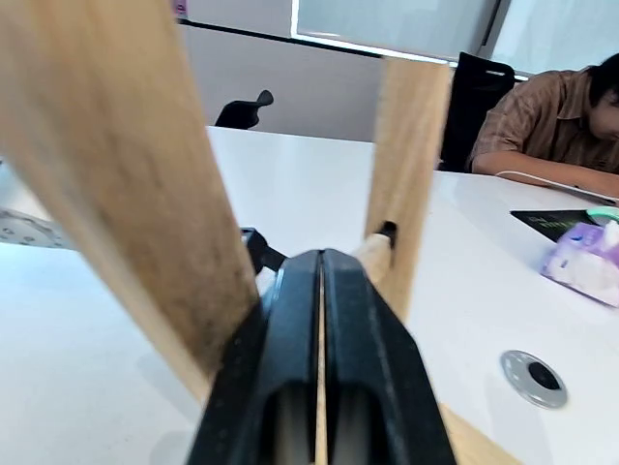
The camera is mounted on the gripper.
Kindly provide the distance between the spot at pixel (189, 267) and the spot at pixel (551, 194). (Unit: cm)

102.1 cm

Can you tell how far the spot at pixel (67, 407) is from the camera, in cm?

20.3 cm

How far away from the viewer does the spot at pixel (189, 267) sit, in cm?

7.1 cm

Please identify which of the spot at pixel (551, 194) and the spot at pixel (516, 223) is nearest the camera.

the spot at pixel (516, 223)

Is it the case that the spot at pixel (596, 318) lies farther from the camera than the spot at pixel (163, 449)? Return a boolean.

true

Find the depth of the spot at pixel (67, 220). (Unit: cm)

6.2 cm

